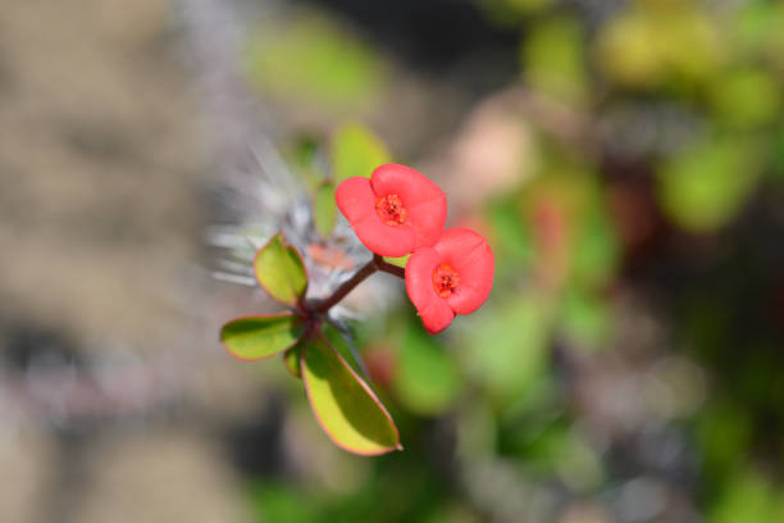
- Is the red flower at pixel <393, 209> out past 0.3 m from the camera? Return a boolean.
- False
